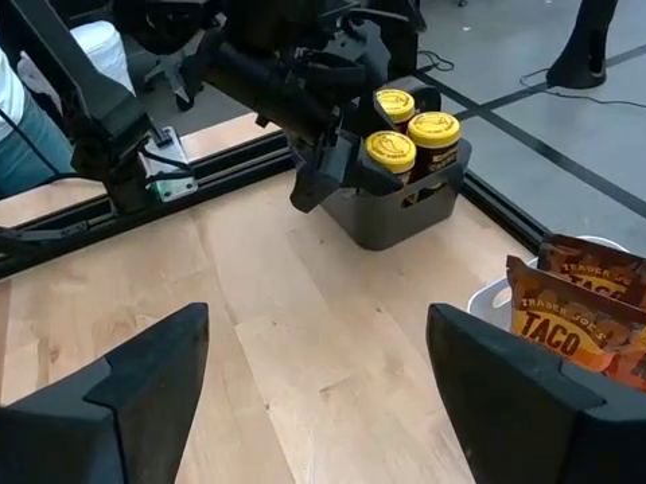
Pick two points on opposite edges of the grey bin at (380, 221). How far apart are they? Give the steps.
True span ≈ 13.6 cm
Opposite edges: (341, 227), (463, 178)
Span in the image = sqrt((463 - 341)^2 + (227 - 178)^2) = 131 px
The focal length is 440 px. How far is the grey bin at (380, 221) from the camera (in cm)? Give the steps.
Distance = focal length * true span / span in the image = 440 * 13.6 / 131 = 45.7 cm
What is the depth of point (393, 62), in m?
2.440
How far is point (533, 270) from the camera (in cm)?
27.2
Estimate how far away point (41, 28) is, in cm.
42.0
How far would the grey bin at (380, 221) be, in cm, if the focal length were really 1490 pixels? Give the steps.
Distance = focal length * true span / span in the image = 1490 * 13.6 / 131 = 154.7 cm
